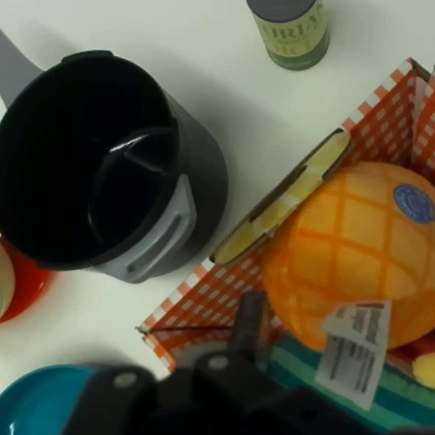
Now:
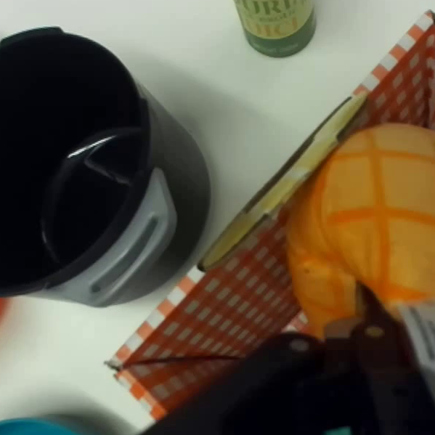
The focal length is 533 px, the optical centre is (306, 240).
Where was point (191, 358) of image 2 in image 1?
[203, 328]
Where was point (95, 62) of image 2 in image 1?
[136, 82]
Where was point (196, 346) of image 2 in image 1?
[207, 318]
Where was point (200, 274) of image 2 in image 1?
[212, 265]
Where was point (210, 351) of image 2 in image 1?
[219, 322]
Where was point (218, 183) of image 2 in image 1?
[236, 179]
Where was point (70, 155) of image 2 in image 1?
[112, 150]
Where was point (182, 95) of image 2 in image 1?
[209, 100]
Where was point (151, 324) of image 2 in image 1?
[172, 300]
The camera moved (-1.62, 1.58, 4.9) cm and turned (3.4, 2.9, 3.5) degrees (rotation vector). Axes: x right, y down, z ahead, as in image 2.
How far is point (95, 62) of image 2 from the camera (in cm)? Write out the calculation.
Match in image 1: (136, 82)
Lens distortion: small
With the camera's turn undone = (136, 82) rotated by (-3.4, -2.9, -3.5) degrees = (100, 125)
Parallax in y = 125 - 62 = 63 px
Pixels from centre = 125 - 240 = -115 px
Depth = (focal length * move down - pixels from centre * move ahead) / parallax = (533 * 1.58 - (-115) * 4.9) / 63 = (842.14 - (-563.5)) / 63 = 1405.64 / 63 = 22.3 cm
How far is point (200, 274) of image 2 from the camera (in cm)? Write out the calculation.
Match in image 1: (212, 265)
Lens distortion: small
With the camera's turn undone = (212, 265) rotated by (-3.4, -2.9, -3.5) degrees = (186, 304)
Parallax in y = 304 - 274 = 30 px
Pixels from centre = 304 - 240 = 64 px
Depth = (focal length * move down - pixels from centre * move ahead) / parallax = (533 * 1.58 - 64 * 4.9) / 30 = (842.14 - 313.6) / 30 = 528.54 / 30 = 17.6 cm
